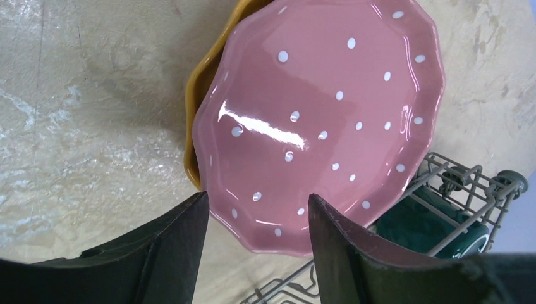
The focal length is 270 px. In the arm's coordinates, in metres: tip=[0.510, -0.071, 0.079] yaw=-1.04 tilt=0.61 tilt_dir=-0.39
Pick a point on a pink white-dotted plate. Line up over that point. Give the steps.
Pink white-dotted plate: pixel (315, 120)
Going straight down, the gripper lands at: (234, 169)
Offset right in the image ≈ 0.060 m
Offset up in the image ≈ 0.024 m
Image right, in the arm's axes = (cos(yaw), sin(yaw)) = (cos(-1.04), sin(-1.04)) = (0.506, -0.862)
Image up, in the arm's axes = (-sin(yaw), cos(yaw)) = (0.862, 0.506)
Move = offset right * image right + offset up * image up = 0.060 * (0.506, -0.862) + 0.024 * (0.862, 0.506) = (0.051, -0.040) m
Target = tip + move = (0.510, -0.071) + (0.051, -0.040) = (0.561, -0.111) m
Distance to move = sqrt(0.051^2 + (-0.040)^2) = 0.065 m
Lined up before moving (within 0.02 m)? 0.065 >= 0.02, so no
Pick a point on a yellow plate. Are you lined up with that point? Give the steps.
Yellow plate: pixel (201, 76)
Going straight down, the gripper lands at: (234, 169)
Offset right in the image ≈ -0.013 m
Offset up in the image ≈ 0.060 m
Image right, in the arm's axes = (cos(yaw), sin(yaw)) = (cos(-1.04), sin(-1.04)) = (0.506, -0.862)
Image up, in the arm's axes = (-sin(yaw), cos(yaw)) = (0.862, 0.506)
Move = offset right * image right + offset up * image up = -0.013 * (0.506, -0.862) + 0.060 * (0.862, 0.506) = (0.045, 0.042) m
Target = tip + move = (0.510, -0.071) + (0.045, 0.042) = (0.555, -0.029) m
Distance to move = sqrt(0.045^2 + 0.042^2) = 0.062 m
Lined up (within 0.02 m)? 0.062 >= 0.02, so no
